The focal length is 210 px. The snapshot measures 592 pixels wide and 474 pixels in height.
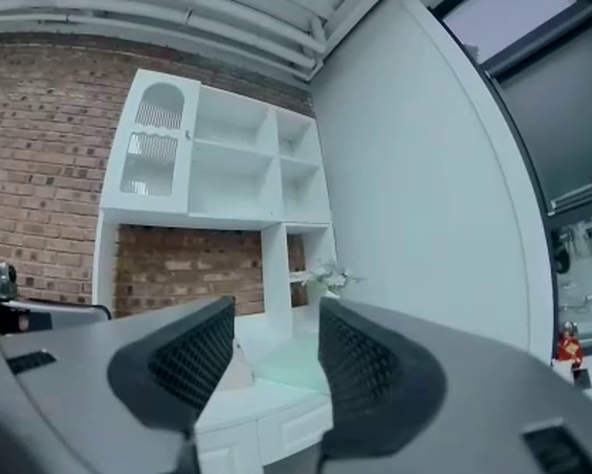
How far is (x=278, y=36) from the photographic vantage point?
3.845 feet

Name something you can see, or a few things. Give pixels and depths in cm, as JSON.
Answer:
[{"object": "green folder", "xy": [296, 366], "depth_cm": 55.3}]

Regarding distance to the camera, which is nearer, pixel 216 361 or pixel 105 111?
pixel 216 361

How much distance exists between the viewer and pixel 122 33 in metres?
0.737

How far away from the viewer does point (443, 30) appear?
727 millimetres

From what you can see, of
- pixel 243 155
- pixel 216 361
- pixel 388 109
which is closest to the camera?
pixel 216 361

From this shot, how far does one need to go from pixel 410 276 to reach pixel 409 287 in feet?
0.194

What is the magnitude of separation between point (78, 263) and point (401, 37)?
7.041 ft

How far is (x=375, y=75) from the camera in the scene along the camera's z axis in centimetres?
112.6

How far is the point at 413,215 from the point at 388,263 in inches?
11.72

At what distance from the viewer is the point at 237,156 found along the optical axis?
3.066 ft

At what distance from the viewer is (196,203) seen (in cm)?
95.8

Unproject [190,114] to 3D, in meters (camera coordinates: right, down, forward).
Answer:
(-0.436, -0.502, 0.729)

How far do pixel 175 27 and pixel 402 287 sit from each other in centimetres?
211.2

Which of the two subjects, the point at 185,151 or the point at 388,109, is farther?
the point at 388,109

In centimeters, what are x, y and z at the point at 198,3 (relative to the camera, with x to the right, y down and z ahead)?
(-55.5, -135.7, 72.2)

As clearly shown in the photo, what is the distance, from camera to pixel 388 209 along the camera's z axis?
1157 mm

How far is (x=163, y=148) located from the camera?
0.670m
